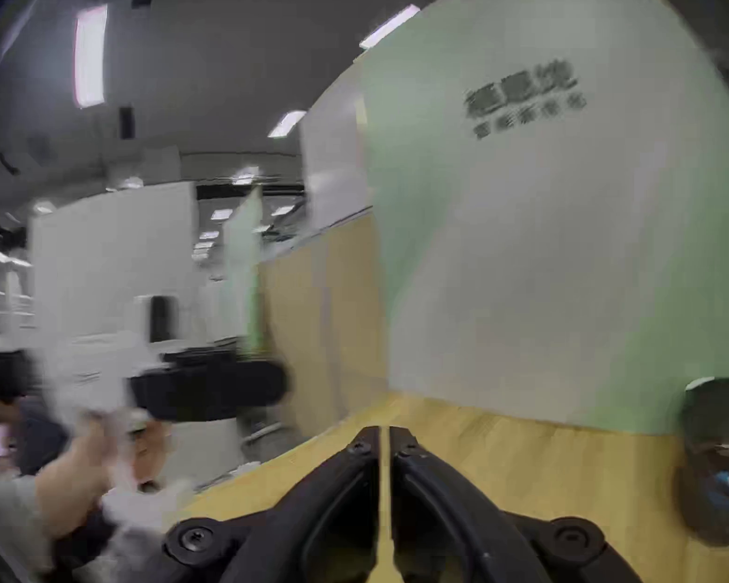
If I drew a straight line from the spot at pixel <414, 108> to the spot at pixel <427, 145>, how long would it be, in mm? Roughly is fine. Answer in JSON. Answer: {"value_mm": 149}
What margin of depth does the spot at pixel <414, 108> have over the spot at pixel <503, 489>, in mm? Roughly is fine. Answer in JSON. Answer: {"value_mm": 337}
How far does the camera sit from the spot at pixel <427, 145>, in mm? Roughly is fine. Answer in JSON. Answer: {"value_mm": 684}
